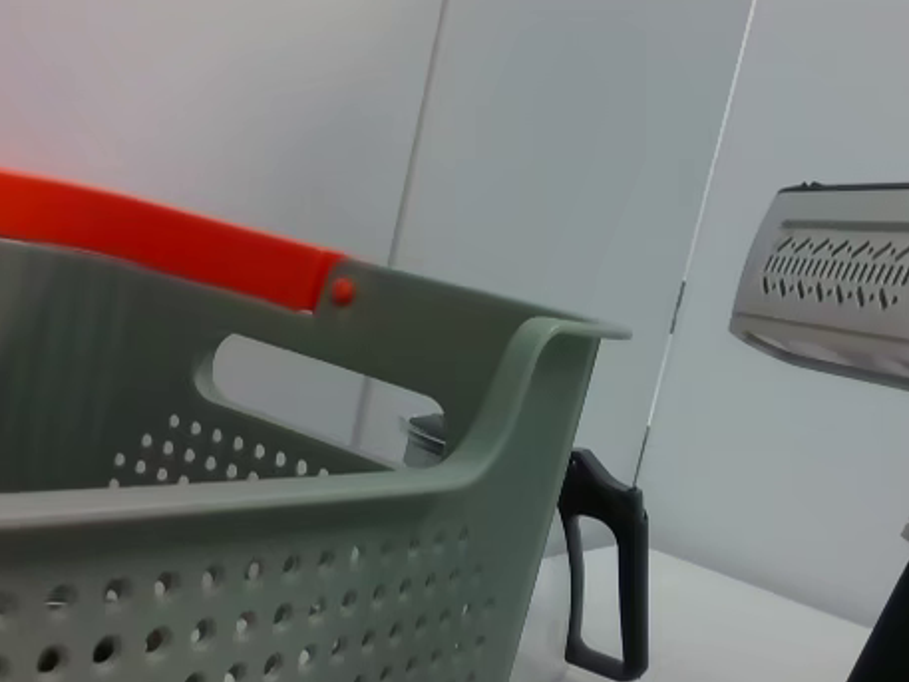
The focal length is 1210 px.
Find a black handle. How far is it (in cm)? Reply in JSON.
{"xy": [595, 496], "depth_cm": 56.4}
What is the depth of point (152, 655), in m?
0.207
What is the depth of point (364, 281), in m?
0.405
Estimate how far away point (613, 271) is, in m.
0.840
